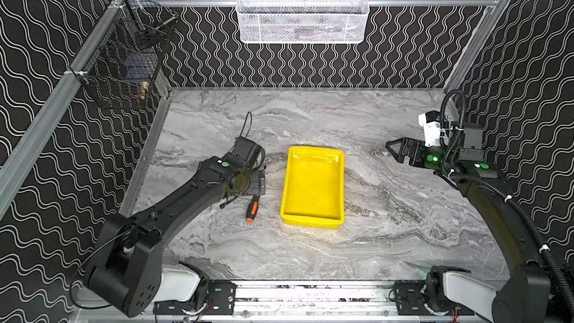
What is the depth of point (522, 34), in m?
0.883
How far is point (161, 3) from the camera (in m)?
0.950
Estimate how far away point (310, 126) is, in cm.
111.0
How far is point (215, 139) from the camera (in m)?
1.090
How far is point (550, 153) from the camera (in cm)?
76.0
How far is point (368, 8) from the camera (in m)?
0.877
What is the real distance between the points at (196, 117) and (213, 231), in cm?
45.4
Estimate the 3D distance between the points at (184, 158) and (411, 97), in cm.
90.3
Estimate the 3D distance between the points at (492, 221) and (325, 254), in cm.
45.4
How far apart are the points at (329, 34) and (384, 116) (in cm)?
41.2
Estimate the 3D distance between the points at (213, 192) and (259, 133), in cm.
53.0
